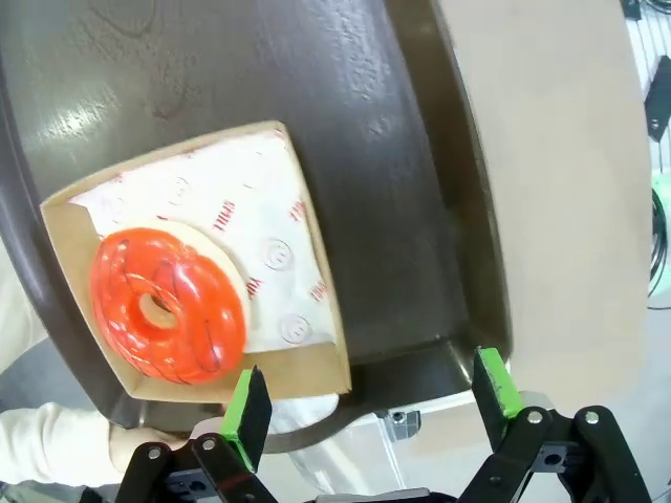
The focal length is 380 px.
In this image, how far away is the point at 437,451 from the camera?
54.5cm

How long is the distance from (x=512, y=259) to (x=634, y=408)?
1565 mm

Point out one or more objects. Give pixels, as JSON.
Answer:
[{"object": "red donut", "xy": [166, 304]}]

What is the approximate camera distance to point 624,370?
466 millimetres

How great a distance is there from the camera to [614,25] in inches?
11.52

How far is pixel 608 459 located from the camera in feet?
0.229

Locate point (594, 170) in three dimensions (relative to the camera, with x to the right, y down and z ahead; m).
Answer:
(0.304, -0.101, 0.364)

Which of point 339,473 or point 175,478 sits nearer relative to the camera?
point 175,478

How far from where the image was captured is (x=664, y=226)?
472 millimetres

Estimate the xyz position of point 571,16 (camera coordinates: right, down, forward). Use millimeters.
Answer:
(262, -266, 300)

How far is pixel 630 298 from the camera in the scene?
41.9 centimetres

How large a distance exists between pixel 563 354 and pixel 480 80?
1.256 feet

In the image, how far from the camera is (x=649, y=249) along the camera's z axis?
1.281 feet

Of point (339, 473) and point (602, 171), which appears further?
point (339, 473)

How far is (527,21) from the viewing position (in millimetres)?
312

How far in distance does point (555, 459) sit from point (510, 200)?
0.350 m

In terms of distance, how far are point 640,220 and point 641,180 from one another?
0.053 metres

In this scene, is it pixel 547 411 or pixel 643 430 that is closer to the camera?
pixel 547 411
